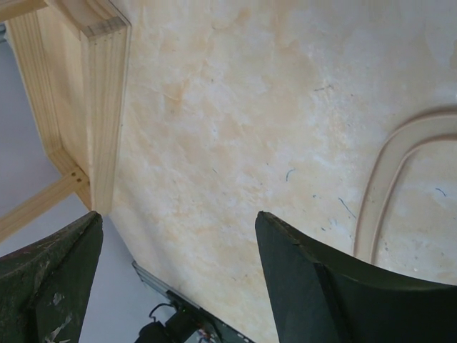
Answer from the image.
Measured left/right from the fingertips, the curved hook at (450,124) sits 14.3 centimeters to the right.
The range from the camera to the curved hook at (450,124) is 16.2 centimeters.
